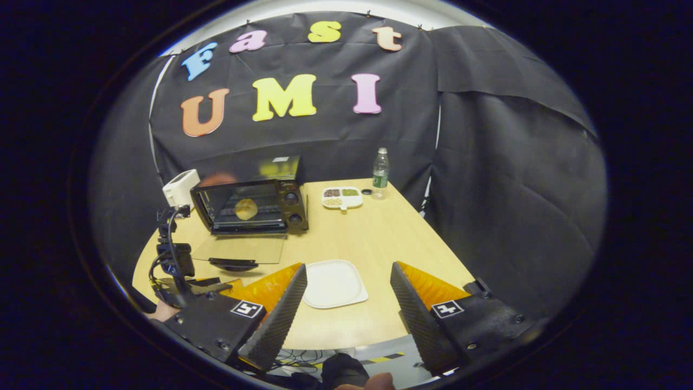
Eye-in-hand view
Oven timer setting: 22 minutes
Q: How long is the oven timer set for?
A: 22 minutes
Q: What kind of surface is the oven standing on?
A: A light wooden table
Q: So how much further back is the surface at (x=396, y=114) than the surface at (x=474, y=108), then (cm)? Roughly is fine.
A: 30 centimeters
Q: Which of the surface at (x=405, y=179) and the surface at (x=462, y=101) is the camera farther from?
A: the surface at (x=405, y=179)
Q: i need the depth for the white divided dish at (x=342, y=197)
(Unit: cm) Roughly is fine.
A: 67 centimeters
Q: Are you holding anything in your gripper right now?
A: No, my gripper is open and there is nothing between its fingers.
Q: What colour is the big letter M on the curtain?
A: The letter M is yellow.
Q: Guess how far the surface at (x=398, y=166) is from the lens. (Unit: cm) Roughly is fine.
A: 103 centimeters
